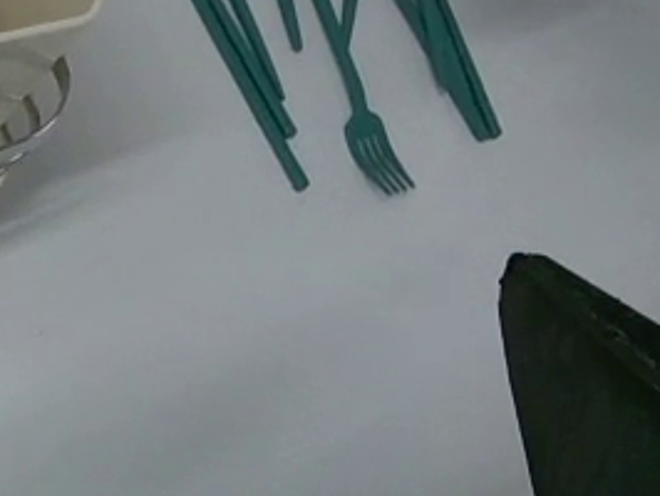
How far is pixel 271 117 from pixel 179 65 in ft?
0.171

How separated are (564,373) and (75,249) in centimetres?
33.9

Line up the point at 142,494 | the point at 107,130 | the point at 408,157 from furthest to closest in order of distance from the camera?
the point at 408,157 > the point at 107,130 > the point at 142,494

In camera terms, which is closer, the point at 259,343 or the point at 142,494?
the point at 142,494

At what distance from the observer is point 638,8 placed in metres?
0.599

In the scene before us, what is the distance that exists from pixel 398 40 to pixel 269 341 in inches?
7.10

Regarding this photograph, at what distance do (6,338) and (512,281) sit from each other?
0.311 m

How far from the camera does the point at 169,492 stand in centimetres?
42.3

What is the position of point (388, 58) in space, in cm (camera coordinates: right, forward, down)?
(3.1, 51.7, -10.2)

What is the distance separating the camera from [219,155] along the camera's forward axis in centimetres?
46.6

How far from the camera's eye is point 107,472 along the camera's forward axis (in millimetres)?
415

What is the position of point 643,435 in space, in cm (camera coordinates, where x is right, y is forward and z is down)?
(2.9, 9.6, 1.7)

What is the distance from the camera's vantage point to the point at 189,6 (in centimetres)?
47.7

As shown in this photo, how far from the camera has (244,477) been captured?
0.438m

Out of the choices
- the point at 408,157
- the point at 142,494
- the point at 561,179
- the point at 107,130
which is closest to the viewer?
the point at 142,494

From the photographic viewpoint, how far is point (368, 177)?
0.496 m

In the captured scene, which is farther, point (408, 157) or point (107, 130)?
point (408, 157)

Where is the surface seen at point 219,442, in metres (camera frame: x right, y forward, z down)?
(-0.049, 0.437, 0.085)

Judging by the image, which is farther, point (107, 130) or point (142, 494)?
point (107, 130)

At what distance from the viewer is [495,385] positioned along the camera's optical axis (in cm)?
50.0

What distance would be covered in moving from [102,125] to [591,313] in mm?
364

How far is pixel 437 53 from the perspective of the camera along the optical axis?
0.527m

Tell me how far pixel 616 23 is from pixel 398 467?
302mm
